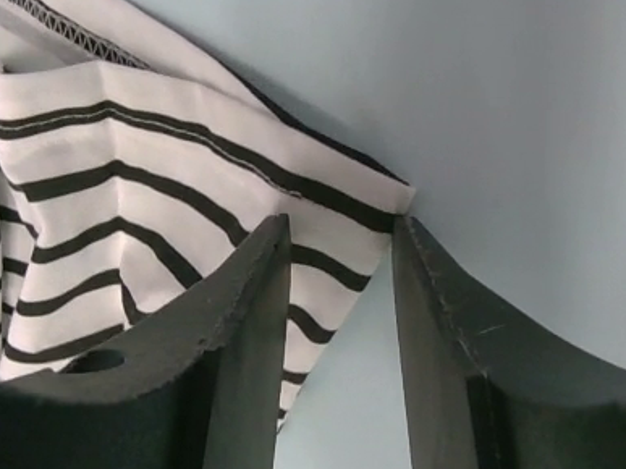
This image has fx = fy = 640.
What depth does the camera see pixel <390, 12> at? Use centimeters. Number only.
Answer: 13.2
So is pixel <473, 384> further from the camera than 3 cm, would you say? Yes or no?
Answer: yes
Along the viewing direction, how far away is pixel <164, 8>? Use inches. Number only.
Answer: 6.3
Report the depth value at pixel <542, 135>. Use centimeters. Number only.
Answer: 12.3
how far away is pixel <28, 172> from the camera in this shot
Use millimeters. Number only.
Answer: 182
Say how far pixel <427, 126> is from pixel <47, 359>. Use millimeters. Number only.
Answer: 148
